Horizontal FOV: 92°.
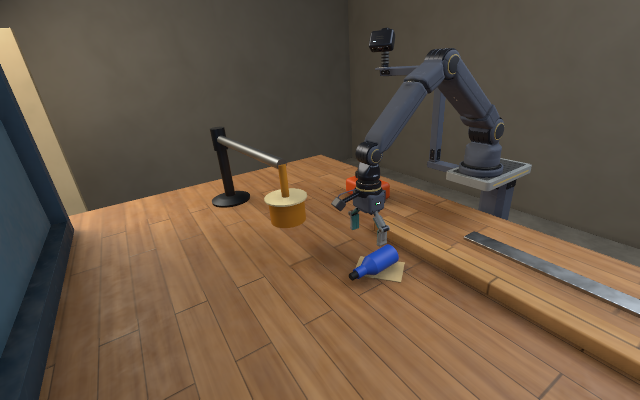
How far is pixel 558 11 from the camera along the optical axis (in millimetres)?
2209

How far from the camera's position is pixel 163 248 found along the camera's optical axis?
1.06 m

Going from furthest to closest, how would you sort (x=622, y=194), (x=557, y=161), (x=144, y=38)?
(x=144, y=38) > (x=557, y=161) > (x=622, y=194)

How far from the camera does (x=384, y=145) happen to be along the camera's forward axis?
0.72m

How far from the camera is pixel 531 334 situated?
64.0 centimetres

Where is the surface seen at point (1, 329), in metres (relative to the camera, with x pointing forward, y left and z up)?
(0.640, 0.656, -0.267)

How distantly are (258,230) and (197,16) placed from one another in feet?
9.67

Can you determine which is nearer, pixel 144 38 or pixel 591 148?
pixel 591 148

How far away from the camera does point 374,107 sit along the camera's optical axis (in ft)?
13.28

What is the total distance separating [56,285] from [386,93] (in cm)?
366.4

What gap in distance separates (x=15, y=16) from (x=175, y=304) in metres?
3.13

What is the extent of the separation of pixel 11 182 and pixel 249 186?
0.85 m

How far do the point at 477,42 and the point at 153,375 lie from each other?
3.23 metres

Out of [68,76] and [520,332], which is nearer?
[520,332]

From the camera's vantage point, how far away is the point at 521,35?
2.44m

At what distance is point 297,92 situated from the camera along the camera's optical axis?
3.94 metres

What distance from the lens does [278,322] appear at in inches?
28.32

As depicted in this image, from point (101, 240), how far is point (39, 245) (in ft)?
0.60

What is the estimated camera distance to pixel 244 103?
3.62 metres

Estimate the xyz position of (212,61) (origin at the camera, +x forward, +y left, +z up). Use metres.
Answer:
(3.304, 1.143, 1.472)

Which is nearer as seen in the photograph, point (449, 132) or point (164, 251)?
point (164, 251)

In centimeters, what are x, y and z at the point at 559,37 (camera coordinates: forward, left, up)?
(224.5, -173.0, 117.4)

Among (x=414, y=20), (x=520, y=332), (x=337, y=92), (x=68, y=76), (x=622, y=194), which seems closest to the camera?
(x=520, y=332)
